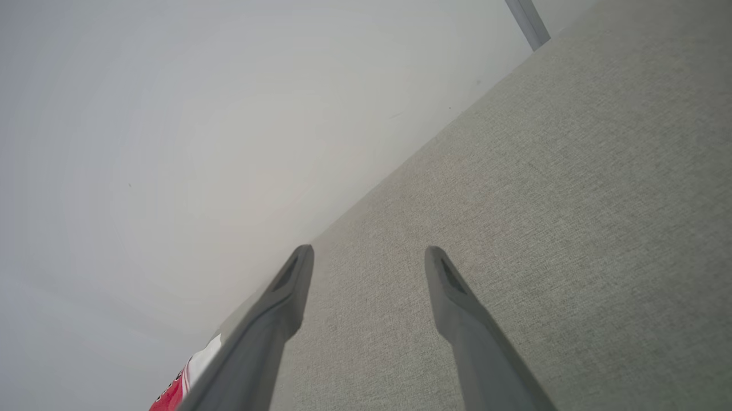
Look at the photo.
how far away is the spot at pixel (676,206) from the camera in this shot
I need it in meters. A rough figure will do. 0.14 m
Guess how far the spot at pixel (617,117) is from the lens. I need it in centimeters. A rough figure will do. 20 cm
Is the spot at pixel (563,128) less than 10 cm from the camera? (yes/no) no
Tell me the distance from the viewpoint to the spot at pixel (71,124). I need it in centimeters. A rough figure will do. 52 cm
